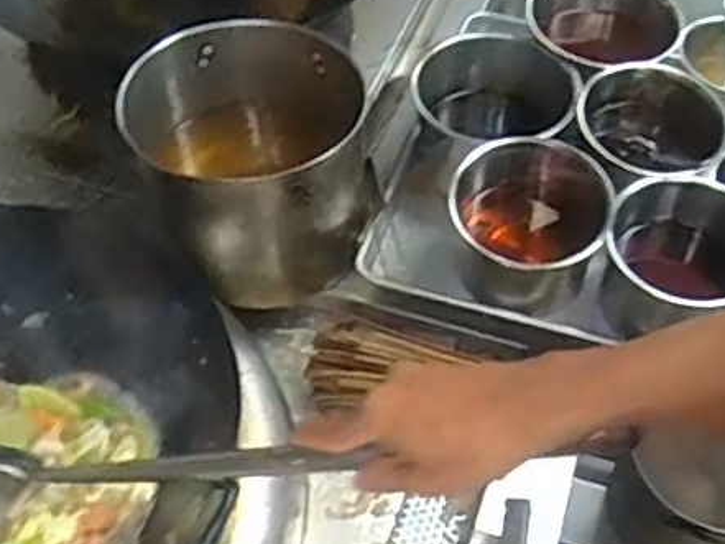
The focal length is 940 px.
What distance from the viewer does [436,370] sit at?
520 millimetres

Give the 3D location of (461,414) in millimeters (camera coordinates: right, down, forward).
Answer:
(55, 79, 515)

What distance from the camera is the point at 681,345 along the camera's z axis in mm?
471

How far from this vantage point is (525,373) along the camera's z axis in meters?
0.506

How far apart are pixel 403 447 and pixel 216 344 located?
29.9 centimetres

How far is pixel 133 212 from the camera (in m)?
1.085

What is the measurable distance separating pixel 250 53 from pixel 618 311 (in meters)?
0.456

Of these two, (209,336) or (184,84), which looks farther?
(184,84)

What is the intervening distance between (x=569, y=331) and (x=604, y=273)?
6.7cm

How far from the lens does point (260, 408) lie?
0.881 meters

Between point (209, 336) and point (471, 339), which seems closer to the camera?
point (209, 336)

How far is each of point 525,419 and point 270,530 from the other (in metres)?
0.422

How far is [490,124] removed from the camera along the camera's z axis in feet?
3.641

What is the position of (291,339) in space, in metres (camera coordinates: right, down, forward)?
(-0.073, 0.073, 1.023)

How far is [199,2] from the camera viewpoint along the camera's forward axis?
1.264m

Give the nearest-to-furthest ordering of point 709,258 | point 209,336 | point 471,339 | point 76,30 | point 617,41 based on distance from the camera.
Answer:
point 209,336, point 709,258, point 471,339, point 617,41, point 76,30

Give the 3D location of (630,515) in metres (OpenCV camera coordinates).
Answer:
(0.402, 0.364, 1.363)

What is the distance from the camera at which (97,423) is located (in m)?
0.820

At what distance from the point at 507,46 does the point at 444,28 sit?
0.449 m

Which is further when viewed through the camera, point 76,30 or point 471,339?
point 76,30

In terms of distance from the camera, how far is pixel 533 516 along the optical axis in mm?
827

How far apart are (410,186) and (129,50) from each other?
475 mm

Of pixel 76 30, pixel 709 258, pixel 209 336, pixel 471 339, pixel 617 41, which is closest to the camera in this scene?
pixel 209 336
